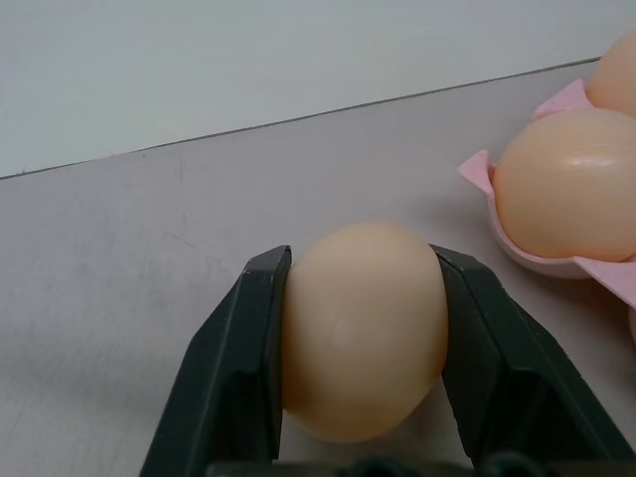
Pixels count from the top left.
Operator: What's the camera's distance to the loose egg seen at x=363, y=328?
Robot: about 2.9 inches
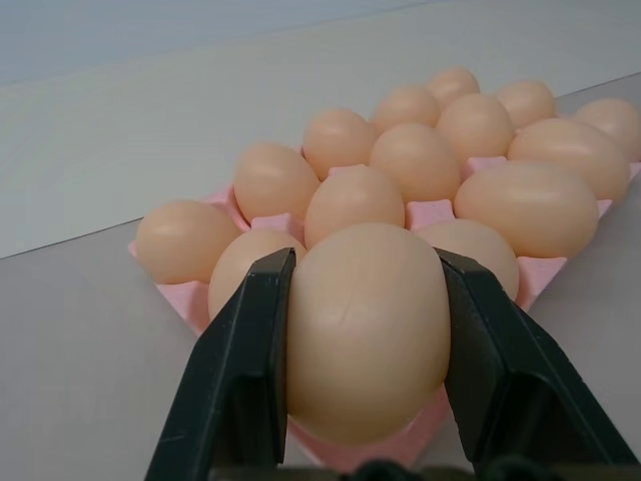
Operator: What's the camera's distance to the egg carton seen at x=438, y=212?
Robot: about 6.0 inches
